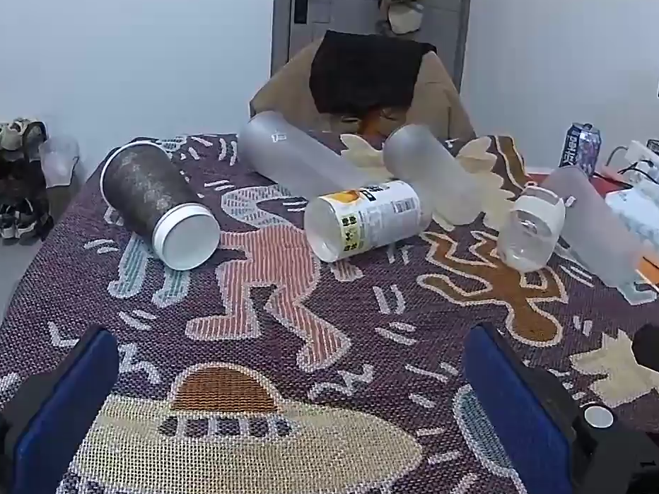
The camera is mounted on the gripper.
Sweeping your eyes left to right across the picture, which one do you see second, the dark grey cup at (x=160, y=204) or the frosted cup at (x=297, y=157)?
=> the frosted cup
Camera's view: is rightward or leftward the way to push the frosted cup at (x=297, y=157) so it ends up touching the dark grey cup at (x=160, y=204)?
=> leftward
